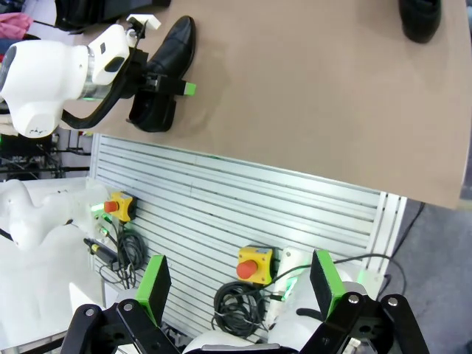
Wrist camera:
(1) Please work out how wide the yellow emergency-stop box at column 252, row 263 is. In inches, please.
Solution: approx. 2.9 inches
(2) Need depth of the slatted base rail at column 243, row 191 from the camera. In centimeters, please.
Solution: approx. 65.9 centimeters
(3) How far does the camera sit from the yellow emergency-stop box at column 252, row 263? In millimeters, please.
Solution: approx. 574 millimeters
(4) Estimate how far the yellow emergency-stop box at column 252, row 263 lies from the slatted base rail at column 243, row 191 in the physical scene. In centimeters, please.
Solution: approx. 18.0 centimeters
